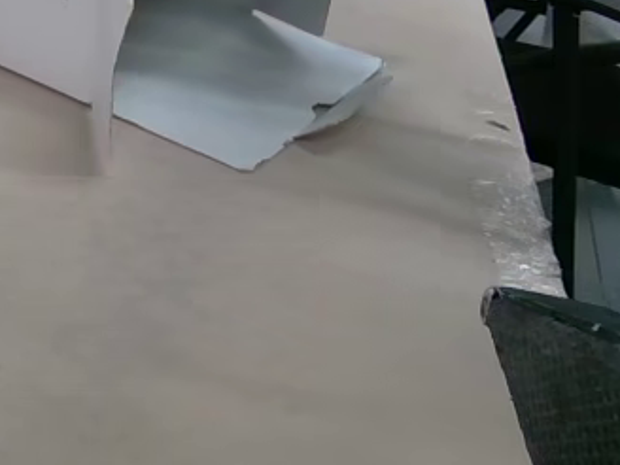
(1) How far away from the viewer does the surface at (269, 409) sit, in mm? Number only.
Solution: 210
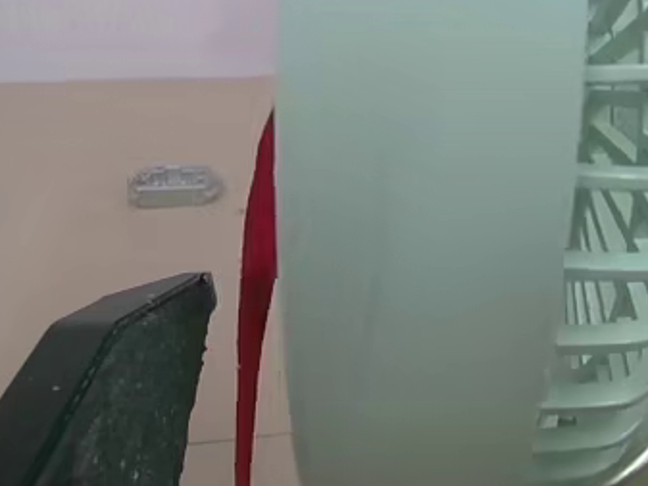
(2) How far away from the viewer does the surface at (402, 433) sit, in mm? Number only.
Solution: 65
